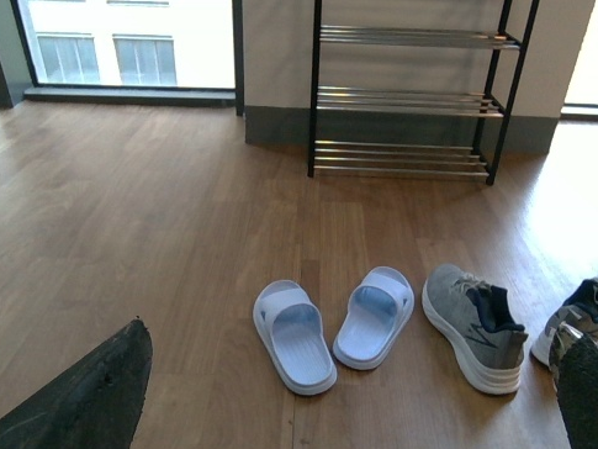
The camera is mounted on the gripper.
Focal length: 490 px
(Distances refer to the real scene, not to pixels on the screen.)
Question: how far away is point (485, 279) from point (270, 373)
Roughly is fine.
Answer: 18 inches.

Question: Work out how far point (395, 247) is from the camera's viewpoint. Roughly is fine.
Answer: 40 inches.

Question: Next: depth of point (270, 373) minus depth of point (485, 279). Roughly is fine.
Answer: -7 inches.

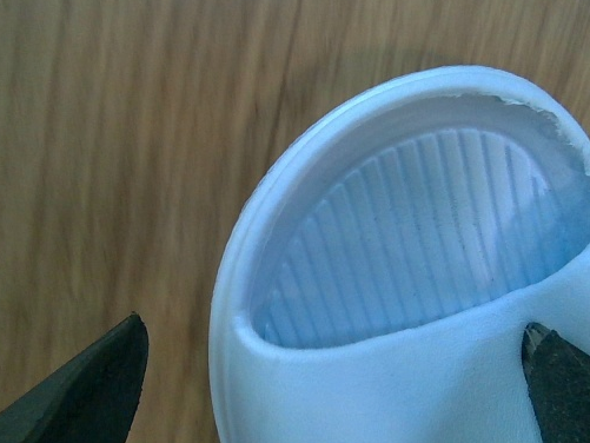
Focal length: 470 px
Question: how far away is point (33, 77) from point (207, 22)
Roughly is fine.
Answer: 2 inches.

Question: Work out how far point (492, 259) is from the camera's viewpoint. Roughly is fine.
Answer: 4 inches.

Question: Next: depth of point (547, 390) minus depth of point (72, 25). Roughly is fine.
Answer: -1 inch.

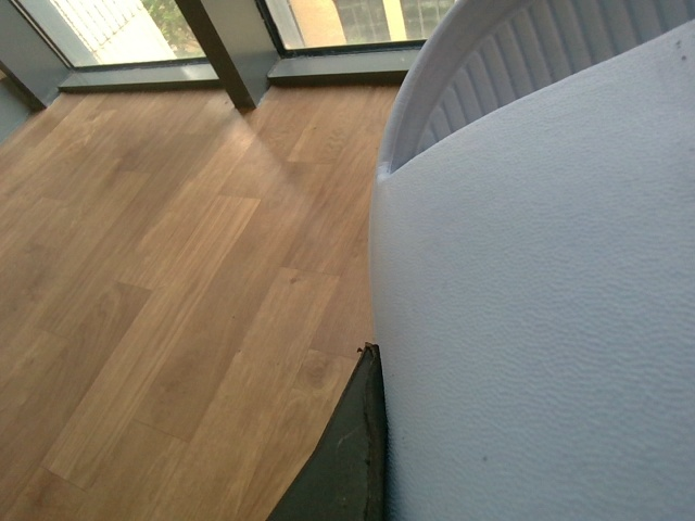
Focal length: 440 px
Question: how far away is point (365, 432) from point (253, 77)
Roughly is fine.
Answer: 51 inches.

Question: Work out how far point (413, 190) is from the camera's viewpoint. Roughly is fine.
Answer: 3 inches.

